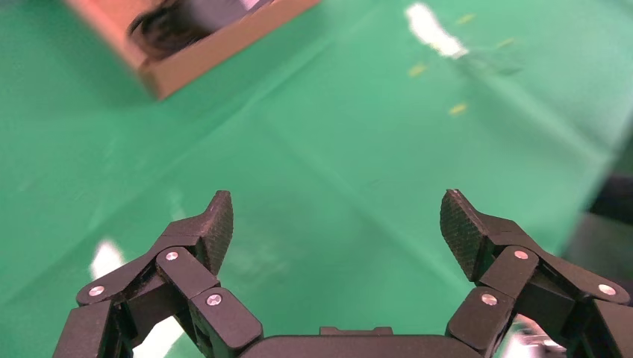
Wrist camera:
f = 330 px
the box at [216, 57] depth estimate:
12 inches.
depth at the surface at [225, 338]:
3 inches.
the surface at [413, 291] camera depth:
11 inches.
point-to-point distance the surface at [79, 158]–the box at [216, 57]:
6 inches.
measured depth of the surface at [424, 171]:
13 inches.
the surface at [266, 89] / the surface at [225, 338] distance:
11 inches.
est. distance the surface at [424, 171] to the surface at [566, 18]:
12 inches.
distance the surface at [413, 291] to the surface at [31, 124]:
14 inches.
